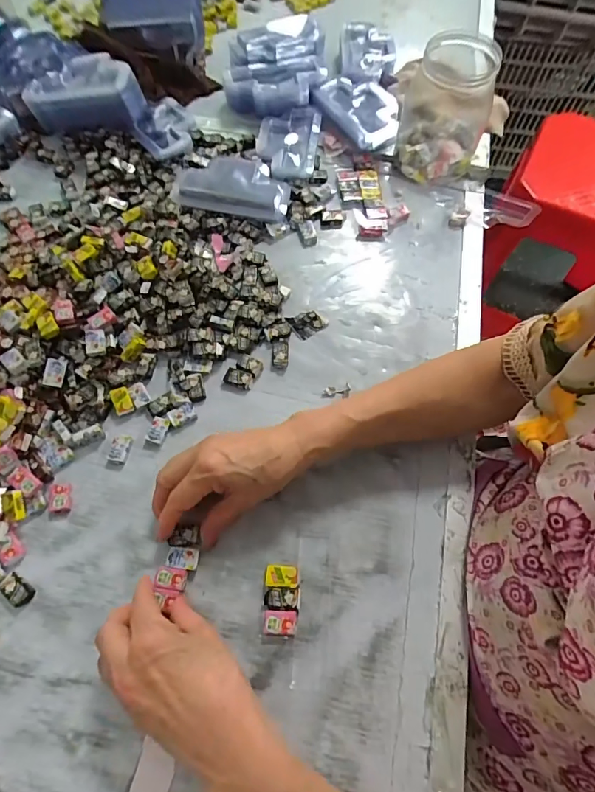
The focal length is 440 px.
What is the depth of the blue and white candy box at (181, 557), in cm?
37.5
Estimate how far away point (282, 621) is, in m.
0.351
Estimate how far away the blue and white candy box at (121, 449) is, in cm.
41.9
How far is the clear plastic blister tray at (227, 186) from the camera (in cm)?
52.5
